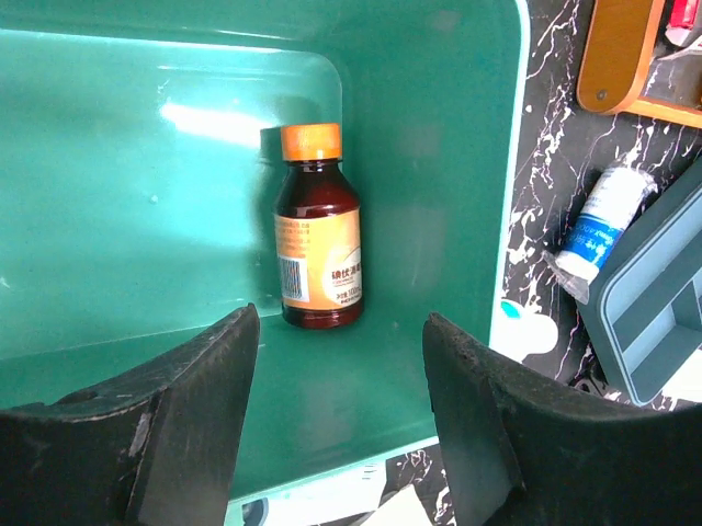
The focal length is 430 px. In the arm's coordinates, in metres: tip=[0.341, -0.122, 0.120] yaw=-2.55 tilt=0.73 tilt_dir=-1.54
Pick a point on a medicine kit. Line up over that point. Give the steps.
Medicine kit: pixel (319, 247)
Going straight down, the gripper lands at: (276, 267)
Error right in the image ≈ 0.016 m
Error up in the image ≈ 0.012 m
Image right, in the arm's axes = (cos(yaw), sin(yaw)) = (cos(-2.55), sin(-2.55)) = (-0.830, -0.558)
Image up, in the arm's axes = (-sin(yaw), cos(yaw)) = (0.558, -0.830)
Move = error right × image right + error up × image up = 0.016 × (-0.830, -0.558) + 0.012 × (0.558, -0.830) = (-0.007, -0.019) m
Target = tip + move = (0.341, -0.122) + (-0.007, -0.019) = (0.334, -0.141) m
Distance to move = √((-0.007)² + (-0.019)²) = 0.02025 m
Lined up already (within 0.02 m)? 0.02025 ≥ 0.02, so no
